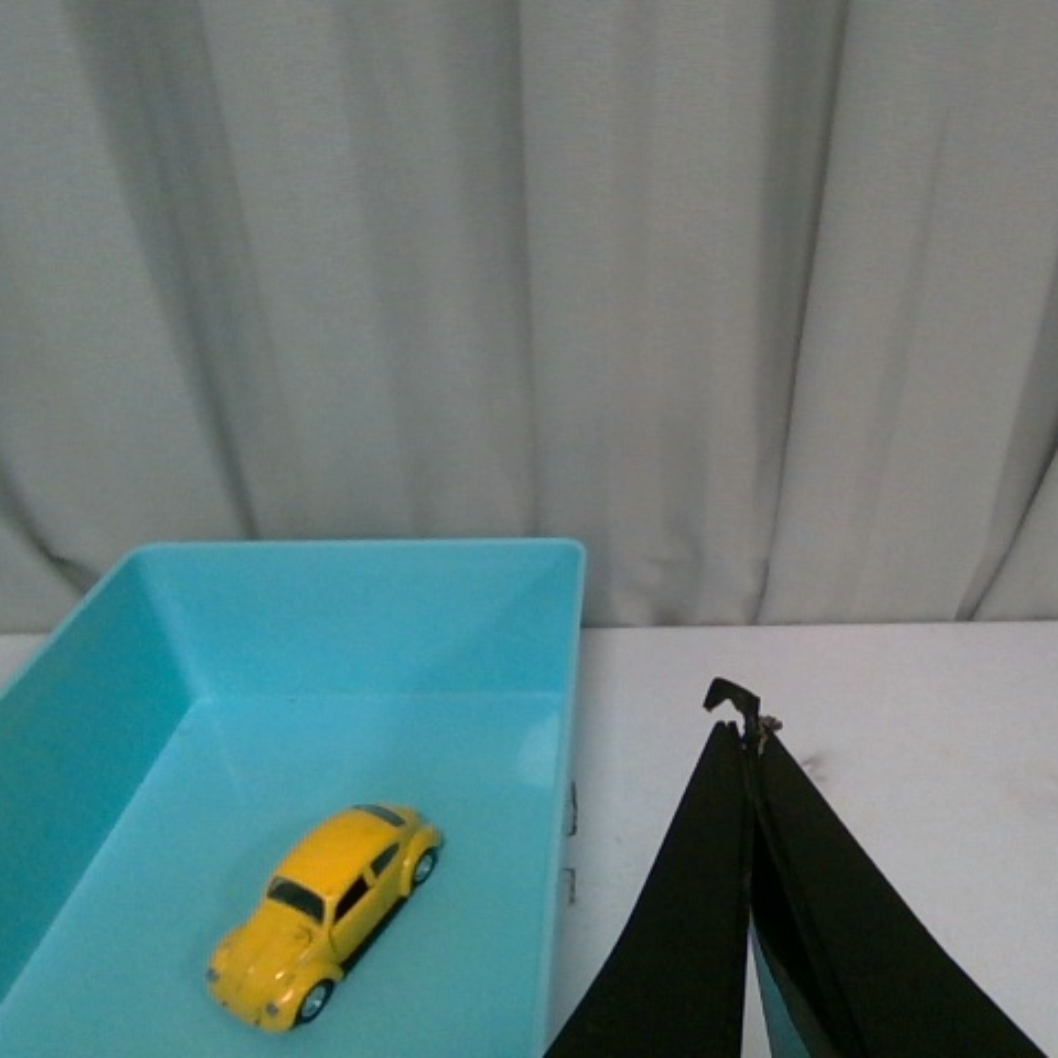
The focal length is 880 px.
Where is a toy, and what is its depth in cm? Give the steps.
Position in the image: (276, 970)
Endpoints: (274, 873), (364, 944)
Size in the image = √((364 − 274)² + (944 − 873)²) = 115 px
Real size ≈ 4.6 cm
Depth = focal length × real size ÷ size in the image = 880 × 4.6 ÷ 115 = 35.2 cm
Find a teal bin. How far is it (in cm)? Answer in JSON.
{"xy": [236, 693], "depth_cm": 50.1}
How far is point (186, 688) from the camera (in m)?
0.489
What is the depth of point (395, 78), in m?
0.360
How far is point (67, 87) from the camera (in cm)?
35.3
